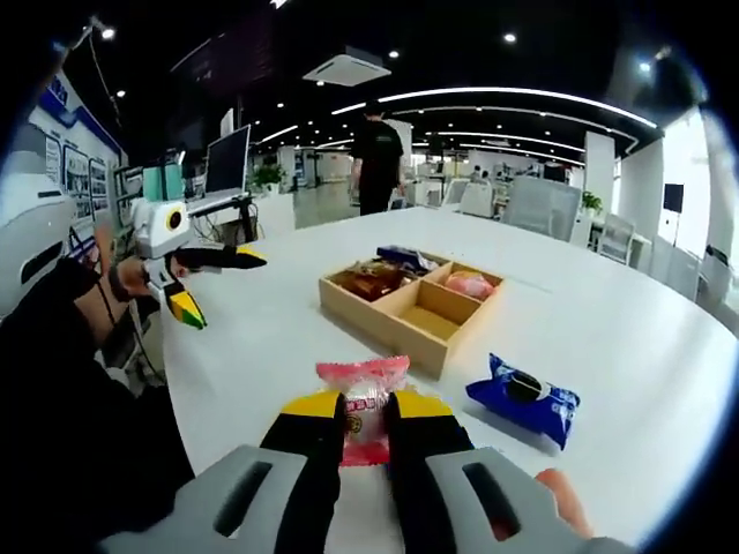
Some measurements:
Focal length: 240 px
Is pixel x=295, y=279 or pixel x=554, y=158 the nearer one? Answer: It's pixel x=295, y=279.
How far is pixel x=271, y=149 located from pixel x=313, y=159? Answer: I'd say 126.9 cm.
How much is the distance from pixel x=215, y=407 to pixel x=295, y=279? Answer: Best guess: 28.9 cm.
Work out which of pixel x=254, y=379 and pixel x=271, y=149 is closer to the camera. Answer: Pixel x=254, y=379 is closest.
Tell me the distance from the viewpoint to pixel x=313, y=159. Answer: I'd say 514.8 cm.
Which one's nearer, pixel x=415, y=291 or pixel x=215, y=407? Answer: Pixel x=215, y=407 is nearer.
